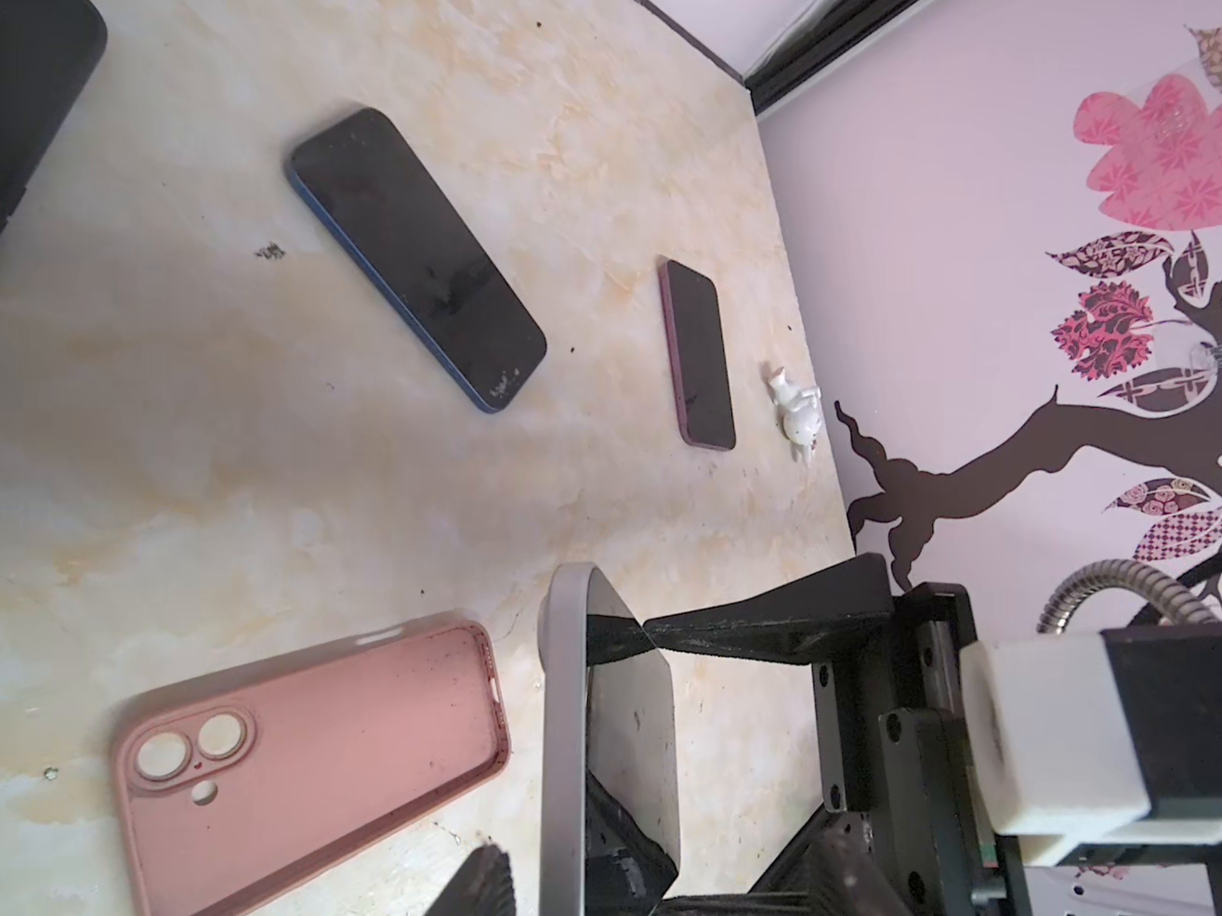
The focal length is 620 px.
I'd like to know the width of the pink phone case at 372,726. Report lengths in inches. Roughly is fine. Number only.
3
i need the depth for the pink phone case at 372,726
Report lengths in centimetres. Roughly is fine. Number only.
27
